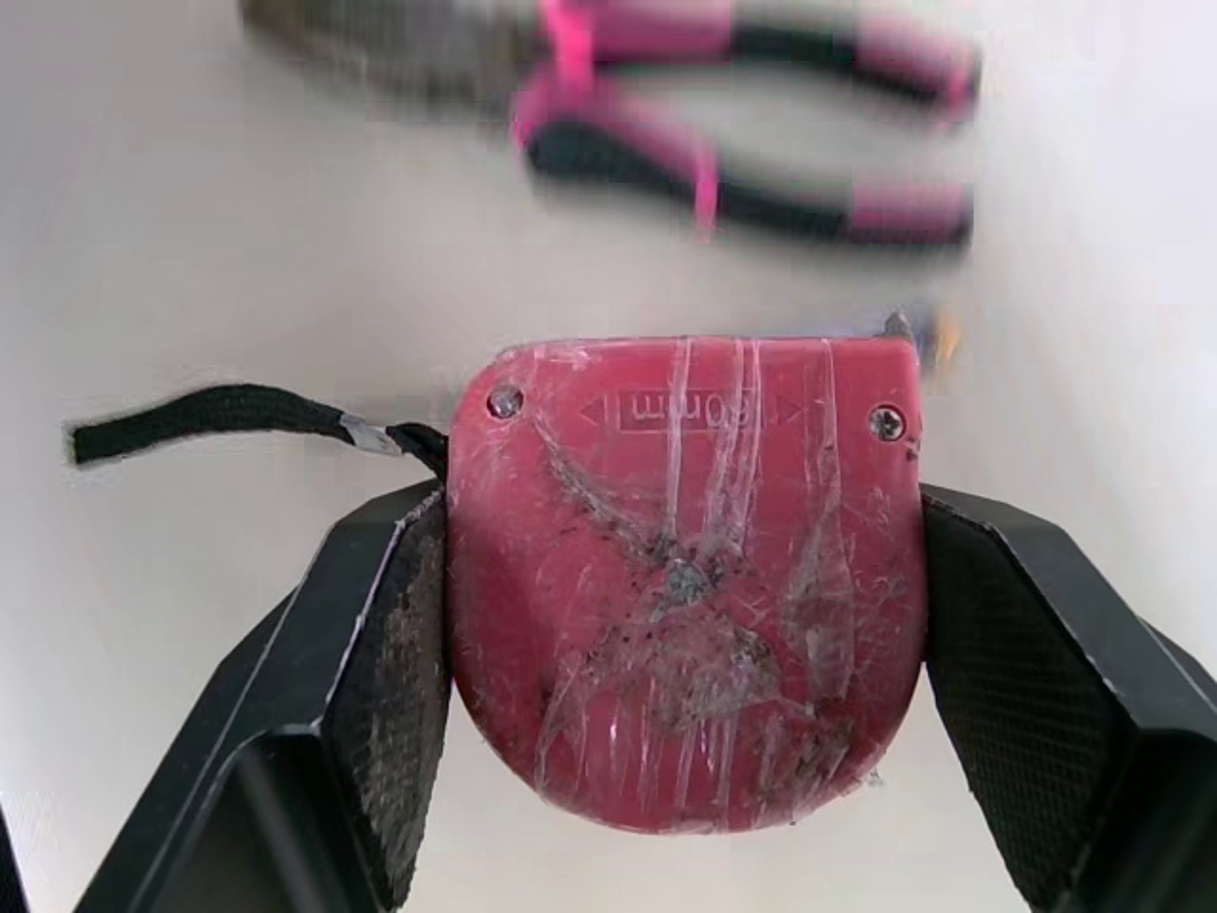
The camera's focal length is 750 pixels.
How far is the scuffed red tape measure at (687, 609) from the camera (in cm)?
8.4
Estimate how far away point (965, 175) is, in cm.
16.9
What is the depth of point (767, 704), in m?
0.081
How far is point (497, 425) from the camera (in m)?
0.089
